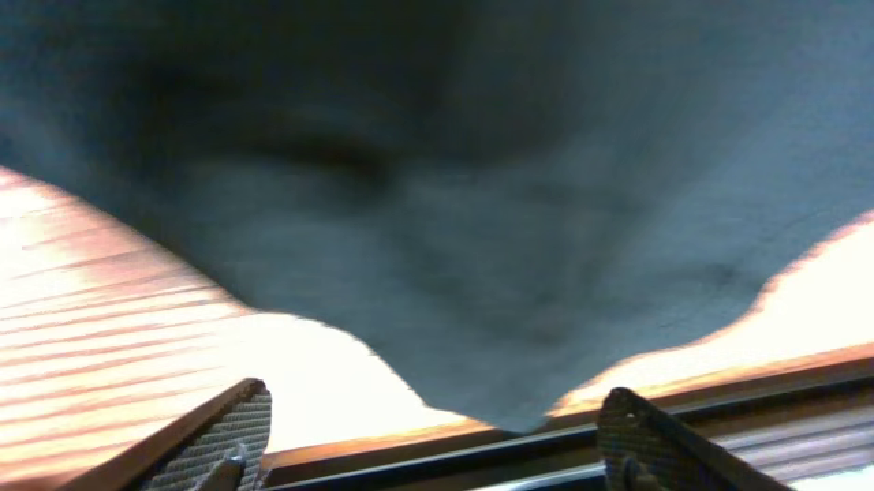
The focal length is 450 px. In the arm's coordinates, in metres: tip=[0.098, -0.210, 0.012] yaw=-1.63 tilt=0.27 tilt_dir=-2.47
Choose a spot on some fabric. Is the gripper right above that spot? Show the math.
Fabric: pixel (514, 183)
Where the gripper would land: (422, 337)
Error right in the picture ≈ 0.020 m
Error up in the picture ≈ 0.040 m
Picture right, in the arm's axes = (cos(yaw), sin(yaw)) = (cos(-1.63), sin(-1.63)) = (-0.059, -0.998)
Picture up, in the arm's axes = (-sin(yaw), cos(yaw)) = (0.998, -0.059)
Move = error right × picture right + error up × picture up = 0.020 × (-0.059, -0.998) + 0.040 × (0.998, -0.059) = (0.039, -0.022) m
Goal = tip + move = (0.098, -0.210) + (0.039, -0.022) = (0.137, -0.232) m
Distance to move = √(0.039² + (-0.022)²) = 0.045 m
Lined up (within 0.02 m)? 0.045 ≥ 0.02, so no
